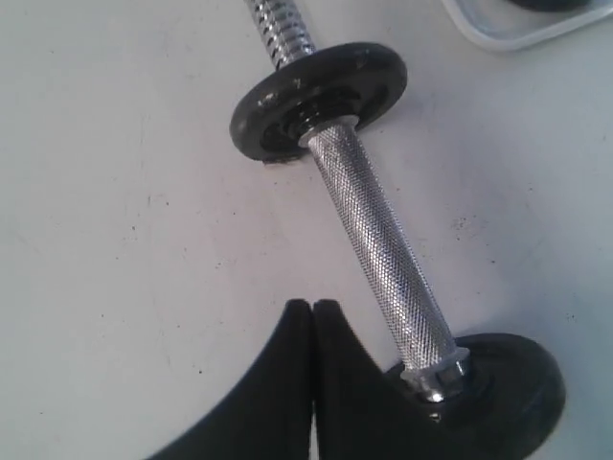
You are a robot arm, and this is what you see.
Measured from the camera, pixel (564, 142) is 11.6 inches away.
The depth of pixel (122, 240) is 10.2 inches.
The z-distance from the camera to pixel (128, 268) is 10.1 inches.
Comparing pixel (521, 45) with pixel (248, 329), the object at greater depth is pixel (521, 45).
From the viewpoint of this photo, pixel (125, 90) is 11.0 inches away.
